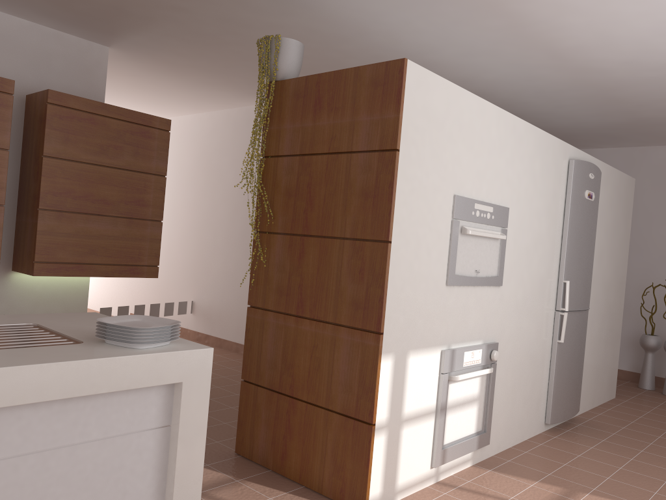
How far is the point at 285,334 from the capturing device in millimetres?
2897

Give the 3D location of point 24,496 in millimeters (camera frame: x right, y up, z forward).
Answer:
(-806, -643, 1506)

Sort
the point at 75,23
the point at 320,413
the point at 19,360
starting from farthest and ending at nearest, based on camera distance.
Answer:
the point at 75,23 > the point at 320,413 > the point at 19,360

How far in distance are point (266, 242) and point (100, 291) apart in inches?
217

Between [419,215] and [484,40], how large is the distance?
5.01 feet

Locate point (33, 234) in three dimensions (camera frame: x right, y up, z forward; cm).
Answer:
(-194, 10, 373)

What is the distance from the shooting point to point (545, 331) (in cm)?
390

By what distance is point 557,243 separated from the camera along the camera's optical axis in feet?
12.9

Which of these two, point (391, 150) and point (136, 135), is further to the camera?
point (136, 135)

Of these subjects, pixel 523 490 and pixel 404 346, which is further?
pixel 523 490

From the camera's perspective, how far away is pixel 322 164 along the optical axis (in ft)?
9.15

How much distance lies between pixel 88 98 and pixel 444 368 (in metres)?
3.21

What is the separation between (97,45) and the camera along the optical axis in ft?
14.0

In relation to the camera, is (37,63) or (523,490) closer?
(523,490)

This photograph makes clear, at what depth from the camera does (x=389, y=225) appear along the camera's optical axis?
8.21 feet

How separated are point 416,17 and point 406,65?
37.6 inches

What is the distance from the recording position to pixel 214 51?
4206 millimetres

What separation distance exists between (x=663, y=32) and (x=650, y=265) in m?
3.51

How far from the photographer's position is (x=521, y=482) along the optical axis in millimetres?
3059

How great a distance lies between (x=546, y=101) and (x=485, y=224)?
2182 millimetres

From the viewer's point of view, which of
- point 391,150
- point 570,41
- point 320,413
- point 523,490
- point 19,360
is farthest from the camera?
point 570,41

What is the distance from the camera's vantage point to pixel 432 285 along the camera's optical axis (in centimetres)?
280

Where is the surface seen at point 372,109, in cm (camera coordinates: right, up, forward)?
(18, 64, 260)
